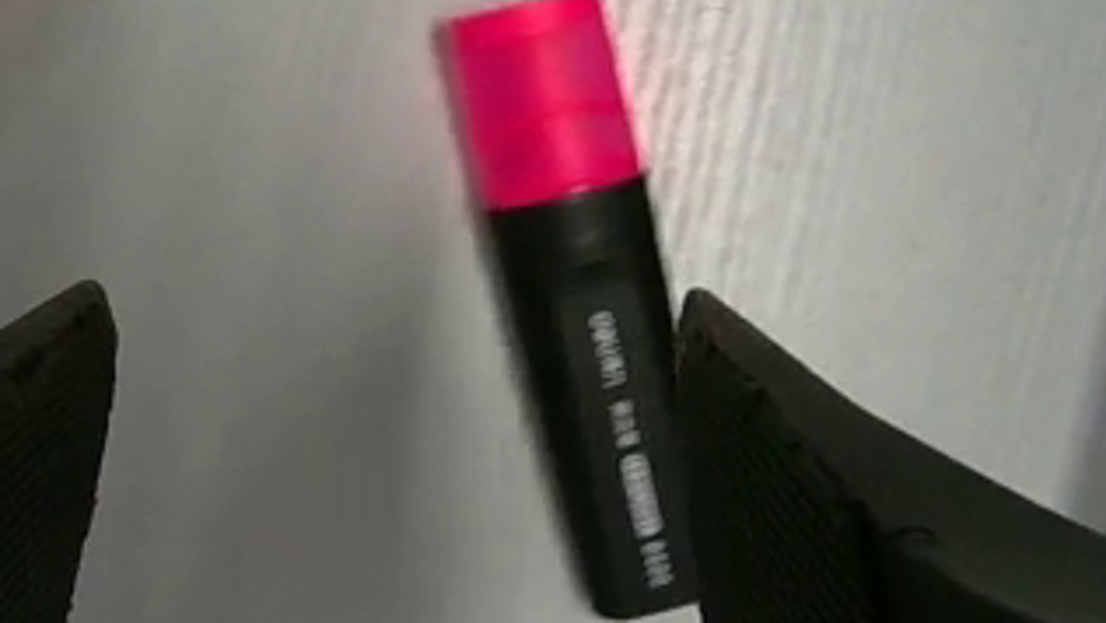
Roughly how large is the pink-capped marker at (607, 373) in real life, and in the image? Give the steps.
Actual span ≈ 10.3 cm
Edge pixels: (516, 5), (666, 606)
Span in pixels = √((666 − 516)² + (606 − 5)²) = 619 px
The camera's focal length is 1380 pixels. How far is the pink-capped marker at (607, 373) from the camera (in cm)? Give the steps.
Distance = focal length × actual span / span in pixels = 1380 × 10.3 / 619 = 23.0 cm
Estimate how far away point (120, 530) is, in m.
0.23
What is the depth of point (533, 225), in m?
0.22
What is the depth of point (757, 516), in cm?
10.9
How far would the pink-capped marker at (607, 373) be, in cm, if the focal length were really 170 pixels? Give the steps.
Distance = focal length × actual span / span in pixels = 170 × 10.3 / 619 = 2.8 cm
